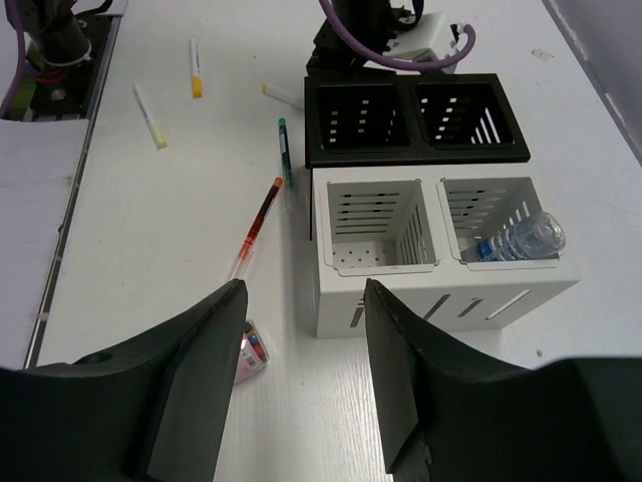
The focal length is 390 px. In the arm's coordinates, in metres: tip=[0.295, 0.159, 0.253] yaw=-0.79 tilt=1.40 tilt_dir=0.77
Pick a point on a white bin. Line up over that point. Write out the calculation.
White bin: at (397, 226)
Spot straight below the gripper: (301, 394)
Gap right in the picture ≈ 0.088 m
Gap up in the picture ≈ 0.145 m
Picture right, in the arm's axes = (cos(yaw), sin(yaw)) = (cos(-0.79), sin(-0.79)) = (0.704, -0.710)
Picture up, in the arm's axes = (-sin(yaw), cos(yaw)) = (0.710, 0.704)
Move = gap right * picture right + gap up * picture up = 0.088 * (0.704, -0.710) + 0.145 * (0.710, 0.704) = (0.165, 0.040) m
Target = tip + move = (0.295, 0.159) + (0.165, 0.040) = (0.460, 0.199) m
Length of the move = sqrt(0.165^2 + 0.040^2) = 0.170 m
Already lined up (within 0.02 m)? 0.170 >= 0.02, so no
